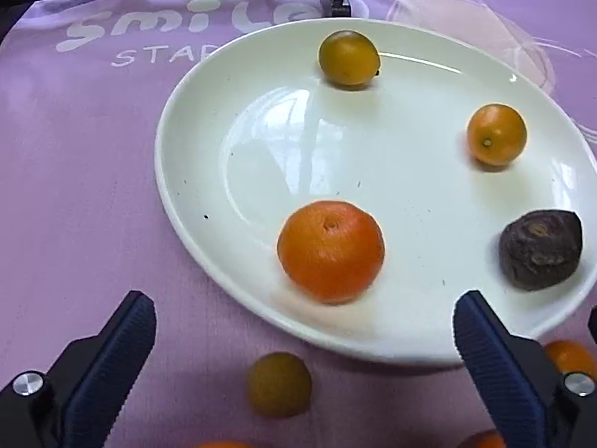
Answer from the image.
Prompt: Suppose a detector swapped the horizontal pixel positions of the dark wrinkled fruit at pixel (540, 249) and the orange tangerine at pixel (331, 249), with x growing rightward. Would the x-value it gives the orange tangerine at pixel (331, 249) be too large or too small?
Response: too large

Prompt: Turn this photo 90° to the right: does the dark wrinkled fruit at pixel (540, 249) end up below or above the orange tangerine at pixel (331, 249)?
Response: below

